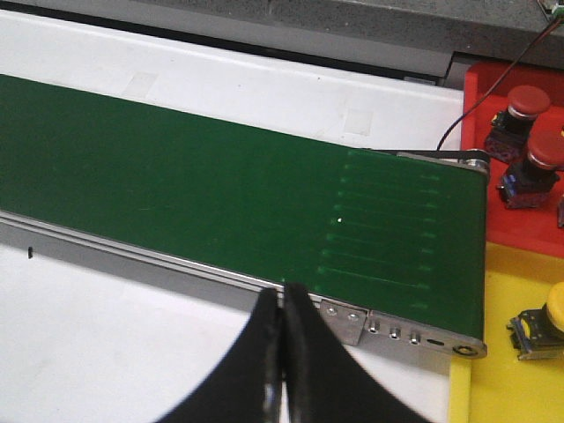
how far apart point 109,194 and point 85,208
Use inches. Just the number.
0.8
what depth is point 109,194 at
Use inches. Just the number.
14.3
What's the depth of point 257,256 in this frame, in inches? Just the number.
12.9
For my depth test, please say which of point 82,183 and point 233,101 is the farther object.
point 233,101
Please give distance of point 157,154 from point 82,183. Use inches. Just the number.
2.6
